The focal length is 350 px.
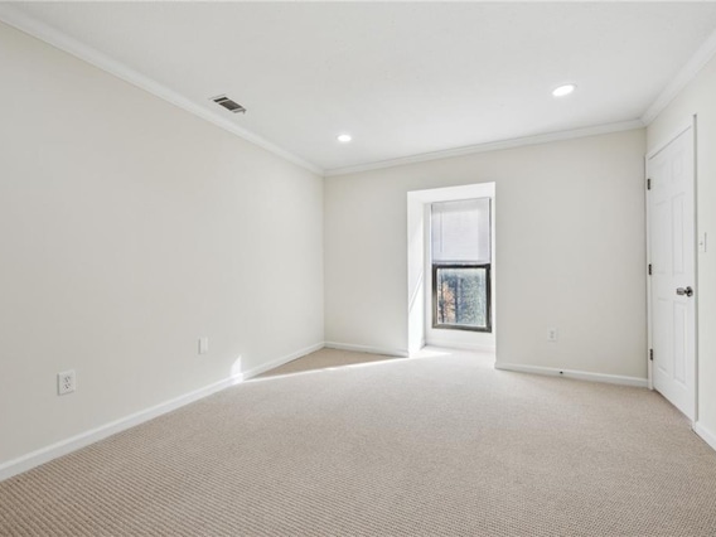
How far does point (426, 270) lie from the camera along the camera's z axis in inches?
197

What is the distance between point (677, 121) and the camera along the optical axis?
8.60 feet

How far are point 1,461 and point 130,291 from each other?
1.08 metres

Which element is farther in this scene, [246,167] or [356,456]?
[246,167]

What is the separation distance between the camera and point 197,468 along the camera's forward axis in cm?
188

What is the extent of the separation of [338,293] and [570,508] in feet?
11.2

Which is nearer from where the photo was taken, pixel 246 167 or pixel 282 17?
pixel 282 17

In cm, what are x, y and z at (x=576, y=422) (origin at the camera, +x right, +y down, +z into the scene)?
(153, 109, 250)

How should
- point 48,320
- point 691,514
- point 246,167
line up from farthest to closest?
point 246,167
point 48,320
point 691,514

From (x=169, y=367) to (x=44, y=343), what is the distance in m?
0.87

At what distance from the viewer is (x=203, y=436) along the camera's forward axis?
224cm

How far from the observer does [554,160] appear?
3.58 metres

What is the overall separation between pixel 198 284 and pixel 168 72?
5.22 ft

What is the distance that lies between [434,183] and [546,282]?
5.38 feet

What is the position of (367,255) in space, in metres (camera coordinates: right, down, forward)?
(0.12, -0.17, 4.54)

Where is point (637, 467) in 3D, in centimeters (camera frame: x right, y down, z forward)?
(152, 108, 195)

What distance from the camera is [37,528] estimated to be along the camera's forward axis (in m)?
1.43

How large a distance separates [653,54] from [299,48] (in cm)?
222

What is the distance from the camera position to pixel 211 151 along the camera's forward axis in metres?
3.01

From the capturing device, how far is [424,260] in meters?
4.93

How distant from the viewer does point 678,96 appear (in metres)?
2.60

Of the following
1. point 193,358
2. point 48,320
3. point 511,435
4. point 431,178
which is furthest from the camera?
point 431,178

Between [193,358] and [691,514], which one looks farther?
[193,358]
